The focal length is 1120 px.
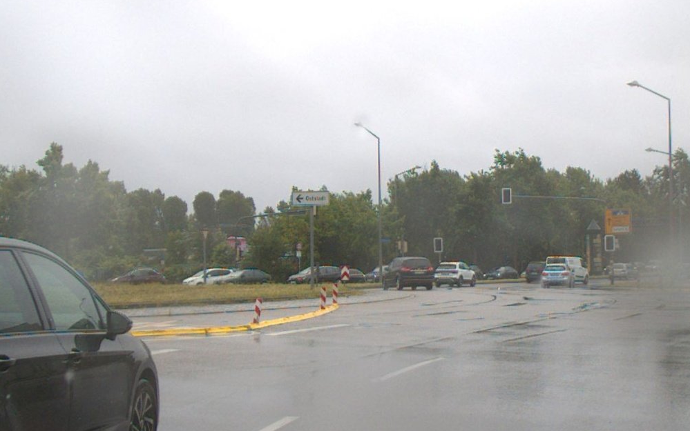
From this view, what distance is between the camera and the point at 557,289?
217 ft

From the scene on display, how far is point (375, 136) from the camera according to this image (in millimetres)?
36923

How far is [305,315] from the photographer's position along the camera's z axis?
24.1 meters

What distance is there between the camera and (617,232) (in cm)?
6928
